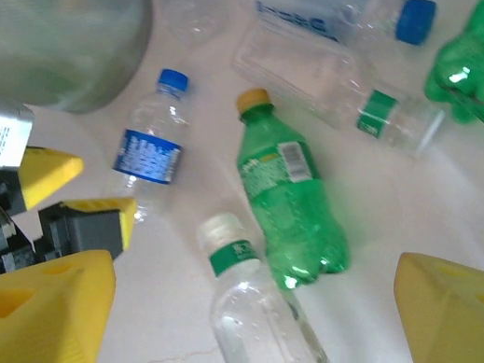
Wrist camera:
- Viewed from the camera, which direction does the white cap near x=224, y=230 move if it trades places with the green bottle near x=306, y=244: left or right?
[A] right
[B] left
- A
- When the green bottle near x=306, y=244 is pulled away from the blue cap near x=414, y=24, which side of the green bottle near x=306, y=244 goes last, right or left?
[A] right
[B] left
- A
- To crop this photo so the white cap near x=224, y=230 stays in but the blue cap near x=414, y=24 is cut off, which side should I trim from, left or right?
[A] left
[B] right
- B
- If this image loads line by line from the top down, which of the blue cap near x=414, y=24 or the green bottle near x=306, y=244 appears on screen first?
[A] the blue cap
[B] the green bottle
- A
